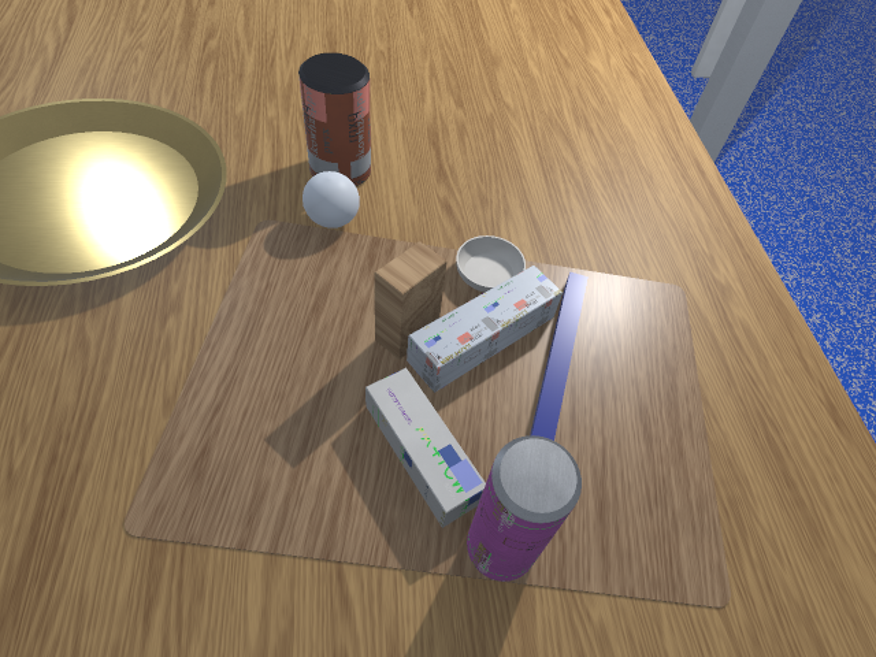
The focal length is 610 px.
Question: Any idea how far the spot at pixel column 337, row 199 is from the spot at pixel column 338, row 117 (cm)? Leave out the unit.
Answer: 8

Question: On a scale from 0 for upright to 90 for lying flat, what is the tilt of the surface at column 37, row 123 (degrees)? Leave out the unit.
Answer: 54

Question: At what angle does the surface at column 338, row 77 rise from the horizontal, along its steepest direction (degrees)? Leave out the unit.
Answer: 0

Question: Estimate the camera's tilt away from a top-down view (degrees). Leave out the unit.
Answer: 36

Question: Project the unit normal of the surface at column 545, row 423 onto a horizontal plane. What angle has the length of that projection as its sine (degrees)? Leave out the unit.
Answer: 0

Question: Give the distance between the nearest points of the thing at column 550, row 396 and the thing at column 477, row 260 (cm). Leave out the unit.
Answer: 4

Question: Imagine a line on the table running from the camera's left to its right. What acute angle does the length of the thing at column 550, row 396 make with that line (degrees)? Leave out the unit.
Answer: 73

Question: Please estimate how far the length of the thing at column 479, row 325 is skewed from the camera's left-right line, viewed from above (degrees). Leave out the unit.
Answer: 37

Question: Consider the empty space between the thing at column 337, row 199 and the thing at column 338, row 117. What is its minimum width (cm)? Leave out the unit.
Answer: 2

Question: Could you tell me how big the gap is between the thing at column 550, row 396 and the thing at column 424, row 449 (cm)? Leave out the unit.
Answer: 3

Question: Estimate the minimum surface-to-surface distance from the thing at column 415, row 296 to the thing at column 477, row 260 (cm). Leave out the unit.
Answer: 5

